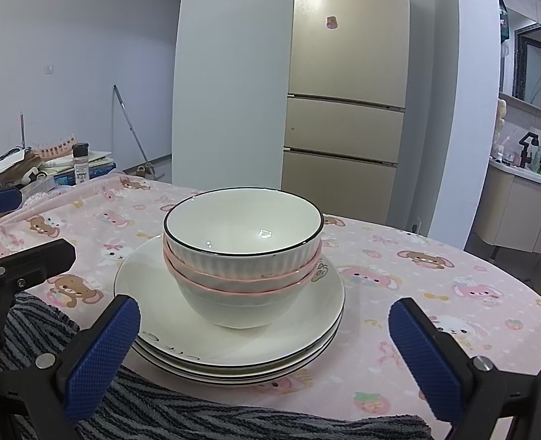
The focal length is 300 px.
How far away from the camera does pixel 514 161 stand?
1352mm

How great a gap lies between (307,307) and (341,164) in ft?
3.56

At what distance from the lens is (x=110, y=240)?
38.7 cm

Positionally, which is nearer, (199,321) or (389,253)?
(199,321)

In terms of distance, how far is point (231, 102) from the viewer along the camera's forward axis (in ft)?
5.98

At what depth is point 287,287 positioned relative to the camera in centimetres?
18.5

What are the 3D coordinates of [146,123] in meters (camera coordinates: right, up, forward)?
(-1.521, 1.183, 3.273)

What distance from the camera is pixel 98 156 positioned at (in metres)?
0.67

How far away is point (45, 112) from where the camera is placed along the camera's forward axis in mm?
1915

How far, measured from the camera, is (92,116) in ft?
8.05

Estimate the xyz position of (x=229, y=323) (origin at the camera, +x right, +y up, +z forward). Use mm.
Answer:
(-29, -75, 204)

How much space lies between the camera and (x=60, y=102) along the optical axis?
6.683ft

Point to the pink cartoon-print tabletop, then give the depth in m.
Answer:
(432, 276), 0.374 m

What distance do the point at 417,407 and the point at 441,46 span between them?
5.744 feet

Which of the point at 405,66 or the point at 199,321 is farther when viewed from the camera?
the point at 405,66

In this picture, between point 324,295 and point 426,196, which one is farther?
point 426,196

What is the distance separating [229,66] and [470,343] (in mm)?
1927

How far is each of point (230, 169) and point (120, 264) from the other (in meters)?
1.72
